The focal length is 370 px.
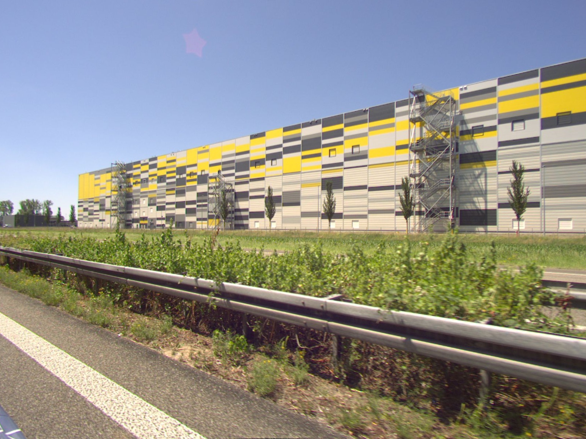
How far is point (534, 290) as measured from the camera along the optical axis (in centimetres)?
331

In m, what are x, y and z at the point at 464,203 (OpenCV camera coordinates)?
(32.66, -2.95, 71.80)

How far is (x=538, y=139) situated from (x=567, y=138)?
3.86 m

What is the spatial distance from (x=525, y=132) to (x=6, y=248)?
7564 centimetres

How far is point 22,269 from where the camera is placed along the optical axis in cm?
1068

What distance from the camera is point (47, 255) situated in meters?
8.24

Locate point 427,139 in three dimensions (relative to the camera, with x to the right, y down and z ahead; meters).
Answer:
(26.07, -15.18, 72.52)

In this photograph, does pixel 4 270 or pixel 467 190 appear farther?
pixel 467 190

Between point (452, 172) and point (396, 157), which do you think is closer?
point (452, 172)

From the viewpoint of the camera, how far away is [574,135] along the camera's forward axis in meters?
62.0

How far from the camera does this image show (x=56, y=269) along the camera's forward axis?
10.3 m

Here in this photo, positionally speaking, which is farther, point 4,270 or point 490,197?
point 490,197

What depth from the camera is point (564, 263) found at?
69.2 ft

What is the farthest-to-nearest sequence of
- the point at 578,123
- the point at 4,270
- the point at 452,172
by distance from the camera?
1. the point at 452,172
2. the point at 578,123
3. the point at 4,270

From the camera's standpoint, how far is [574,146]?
2435 inches

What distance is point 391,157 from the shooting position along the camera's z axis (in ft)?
266

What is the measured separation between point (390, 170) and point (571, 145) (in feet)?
100

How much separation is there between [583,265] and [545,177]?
53.7m

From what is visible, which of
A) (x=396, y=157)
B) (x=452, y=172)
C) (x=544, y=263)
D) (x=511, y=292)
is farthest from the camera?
(x=396, y=157)

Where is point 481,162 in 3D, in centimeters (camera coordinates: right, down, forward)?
(3502, -1030, 7005)

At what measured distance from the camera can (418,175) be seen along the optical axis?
7490 cm

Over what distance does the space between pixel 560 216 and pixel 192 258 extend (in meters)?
72.0

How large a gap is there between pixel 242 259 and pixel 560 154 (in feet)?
239
